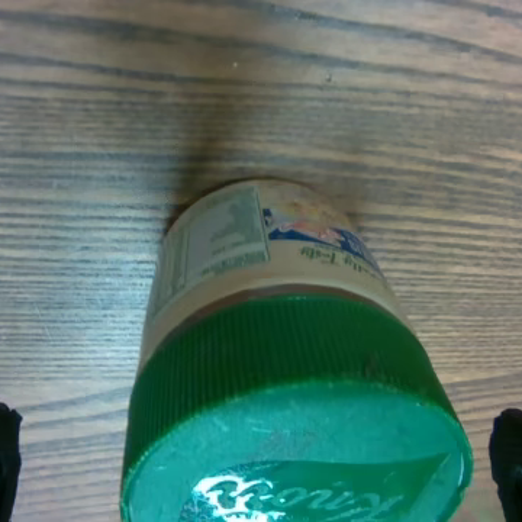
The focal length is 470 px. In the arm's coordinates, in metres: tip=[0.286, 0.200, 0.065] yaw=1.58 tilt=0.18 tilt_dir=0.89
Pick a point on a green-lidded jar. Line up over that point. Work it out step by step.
Green-lidded jar: at (295, 427)
Where the gripper would land: (265, 431)
Gap right in the image ≈ 0.003 m
Gap up in the image ≈ 0.017 m
Image right, in the arm's axes = (cos(yaw), sin(yaw)) = (cos(1.58), sin(1.58)) = (-0.009, 1.000)
Image up, in the arm's axes = (-sin(yaw), cos(yaw)) = (-1.000, -0.009)
Move = gap right × image right + gap up × image up = 0.003 × (-0.009, 1.000) + 0.017 × (-1.000, -0.009) = (-0.017, 0.003) m
Goal = tip + move = (0.286, 0.200) + (-0.017, 0.003) = (0.269, 0.203) m
Length of the move = √((-0.017)² + 0.003²) = 0.017 m
Already lined up (within 0.02 m)? 0.017 < 0.02, so yes
